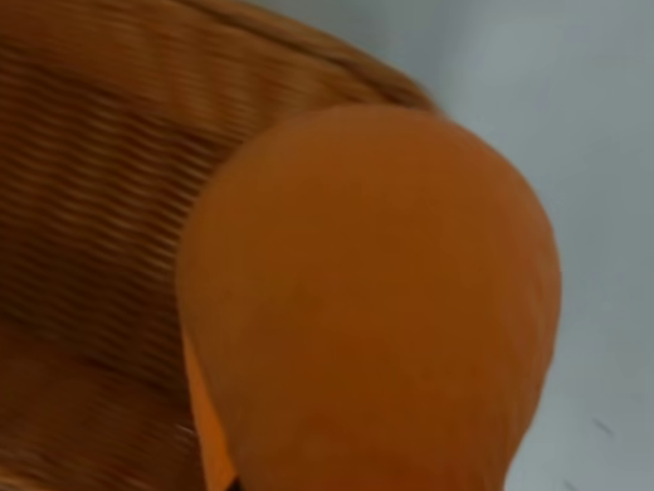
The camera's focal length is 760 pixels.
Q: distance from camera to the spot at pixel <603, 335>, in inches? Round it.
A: 14 inches or so.
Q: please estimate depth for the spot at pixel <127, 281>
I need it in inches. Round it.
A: About 13 inches from the camera.
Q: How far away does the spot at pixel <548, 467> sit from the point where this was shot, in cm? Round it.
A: Roughly 35 centimetres.
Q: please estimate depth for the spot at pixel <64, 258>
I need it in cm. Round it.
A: 34 centimetres.
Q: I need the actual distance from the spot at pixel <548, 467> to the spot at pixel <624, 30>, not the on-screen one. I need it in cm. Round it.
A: Around 20 centimetres.
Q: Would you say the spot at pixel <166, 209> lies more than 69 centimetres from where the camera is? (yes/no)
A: No
